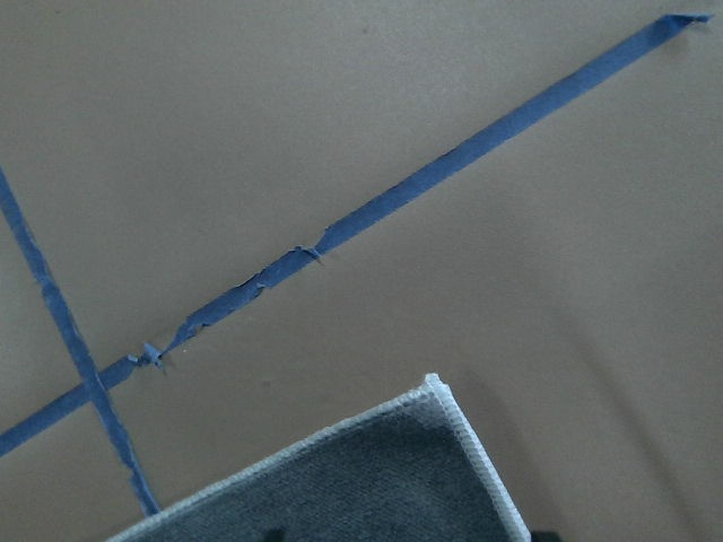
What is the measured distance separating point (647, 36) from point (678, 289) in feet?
0.352

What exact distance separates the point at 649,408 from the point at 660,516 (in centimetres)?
4.2

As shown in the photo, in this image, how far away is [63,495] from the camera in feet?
0.855

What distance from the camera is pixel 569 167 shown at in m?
0.223

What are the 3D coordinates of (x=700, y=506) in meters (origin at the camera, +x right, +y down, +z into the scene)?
(0.132, 0.093, 0.203)

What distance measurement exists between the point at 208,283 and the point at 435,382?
117 millimetres

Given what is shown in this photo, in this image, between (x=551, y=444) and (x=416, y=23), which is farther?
(x=416, y=23)

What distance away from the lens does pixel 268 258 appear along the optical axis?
9.75 inches

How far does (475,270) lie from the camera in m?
0.228

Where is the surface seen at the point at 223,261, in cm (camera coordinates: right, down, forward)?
(-6.8, -0.4, 25.2)

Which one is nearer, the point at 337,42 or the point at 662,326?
the point at 662,326

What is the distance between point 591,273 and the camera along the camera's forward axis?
0.218 meters

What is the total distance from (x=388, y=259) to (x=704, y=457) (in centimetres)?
14.9

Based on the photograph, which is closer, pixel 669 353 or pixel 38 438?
pixel 669 353

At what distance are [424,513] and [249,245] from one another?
14.3cm

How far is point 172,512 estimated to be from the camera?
9.72 inches

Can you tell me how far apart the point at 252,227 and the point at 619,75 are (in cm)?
17.6

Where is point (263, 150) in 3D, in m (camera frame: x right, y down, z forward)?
(-0.048, -0.057, 0.252)

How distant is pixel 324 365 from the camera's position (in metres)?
0.238

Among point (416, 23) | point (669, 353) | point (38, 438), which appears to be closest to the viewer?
point (669, 353)

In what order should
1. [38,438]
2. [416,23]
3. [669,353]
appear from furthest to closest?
[38,438] > [416,23] > [669,353]

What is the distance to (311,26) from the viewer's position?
252 millimetres

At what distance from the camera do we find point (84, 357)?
264 millimetres
